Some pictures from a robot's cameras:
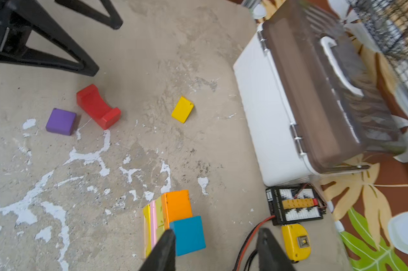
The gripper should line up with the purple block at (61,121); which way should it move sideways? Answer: left
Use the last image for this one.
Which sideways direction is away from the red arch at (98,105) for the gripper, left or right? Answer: right
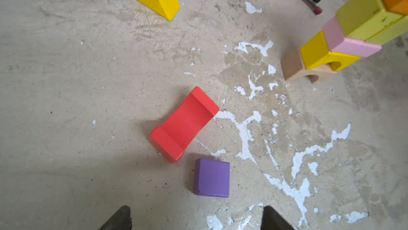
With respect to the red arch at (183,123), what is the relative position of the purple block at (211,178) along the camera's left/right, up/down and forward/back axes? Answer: 2.5 cm to the right, 4.5 cm down and 0.9 cm back
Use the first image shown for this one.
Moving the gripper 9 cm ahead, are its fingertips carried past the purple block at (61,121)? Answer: no
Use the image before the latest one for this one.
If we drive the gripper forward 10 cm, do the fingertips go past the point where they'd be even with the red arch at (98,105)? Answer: no
